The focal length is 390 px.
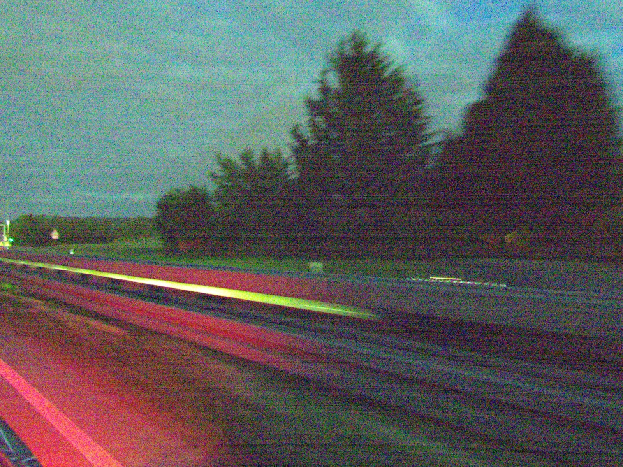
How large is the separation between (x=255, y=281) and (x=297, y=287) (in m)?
3.02

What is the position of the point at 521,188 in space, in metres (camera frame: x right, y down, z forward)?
(9.43, -1.99, 17.69)

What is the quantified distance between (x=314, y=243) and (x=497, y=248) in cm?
1181

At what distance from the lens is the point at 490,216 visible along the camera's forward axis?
19510 mm

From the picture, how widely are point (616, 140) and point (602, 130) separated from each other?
91 cm

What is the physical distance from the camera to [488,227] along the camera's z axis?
20041 mm

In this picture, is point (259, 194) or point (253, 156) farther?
point (253, 156)

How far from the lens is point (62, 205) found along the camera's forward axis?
45832 millimetres

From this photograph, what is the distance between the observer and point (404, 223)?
22.3 m

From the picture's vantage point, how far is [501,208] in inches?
745

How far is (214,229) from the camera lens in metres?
34.6

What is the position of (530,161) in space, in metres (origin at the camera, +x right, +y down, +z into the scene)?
(9.38, -2.98, 16.78)

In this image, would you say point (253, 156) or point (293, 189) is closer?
point (293, 189)

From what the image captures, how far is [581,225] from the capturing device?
57.4 feet

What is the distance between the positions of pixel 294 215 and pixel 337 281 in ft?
38.2

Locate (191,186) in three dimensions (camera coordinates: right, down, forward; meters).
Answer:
(-11.58, -4.34, 37.11)

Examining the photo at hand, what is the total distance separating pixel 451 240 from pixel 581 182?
242 inches

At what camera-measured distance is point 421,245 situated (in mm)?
22134

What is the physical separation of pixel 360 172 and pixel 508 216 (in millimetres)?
8429

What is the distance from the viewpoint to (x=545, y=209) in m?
17.8

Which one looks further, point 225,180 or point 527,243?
point 225,180

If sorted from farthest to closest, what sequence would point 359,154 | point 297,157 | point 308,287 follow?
point 297,157
point 359,154
point 308,287

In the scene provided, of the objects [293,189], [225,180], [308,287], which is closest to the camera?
[308,287]
